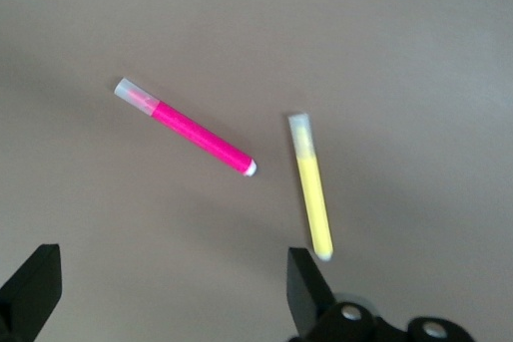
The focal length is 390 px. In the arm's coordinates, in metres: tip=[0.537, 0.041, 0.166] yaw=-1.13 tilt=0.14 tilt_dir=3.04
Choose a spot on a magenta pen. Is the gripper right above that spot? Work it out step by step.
Magenta pen: pixel (186, 129)
Going straight down, the gripper lands at: (201, 144)
Gap right in the image ~ -0.013 m
Gap up in the image ~ 0.013 m
Image right, in the arm's axes = (cos(yaw), sin(yaw)) = (cos(-1.13), sin(-1.13)) = (0.427, -0.904)
Image up, in the arm's axes = (-sin(yaw), cos(yaw)) = (0.904, 0.427)
Move = gap right * image right + gap up * image up = -0.013 * (0.427, -0.904) + 0.013 * (0.904, 0.427) = (0.006, 0.017) m
Target = tip + move = (0.537, 0.041) + (0.006, 0.017) = (0.543, 0.058) m
Distance to move = sqrt(0.006**2 + 0.017**2) = 0.018 m
Lined up (within 0.02 m)? 0.018 < 0.02, so yes
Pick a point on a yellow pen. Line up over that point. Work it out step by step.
Yellow pen: pixel (311, 187)
Going straight down, the gripper lands at: (201, 144)
Gap right in the image ~ 0.092 m
Gap up in the image ~ -0.038 m
Image right, in the arm's axes = (cos(yaw), sin(yaw)) = (cos(-1.13), sin(-1.13)) = (0.427, -0.904)
Image up, in the arm's axes = (-sin(yaw), cos(yaw)) = (0.904, 0.427)
Move = gap right * image right + gap up * image up = 0.092 * (0.427, -0.904) + (-0.038) * (0.904, 0.427) = (0.005, -0.099) m
Target = tip + move = (0.537, 0.041) + (0.005, -0.099) = (0.542, -0.058) m
Distance to move = sqrt(0.005**2 + (-0.099)**2) = 0.099 m
Lined up to begin with (within 0.02 m)? 0.099 >= 0.02, so no
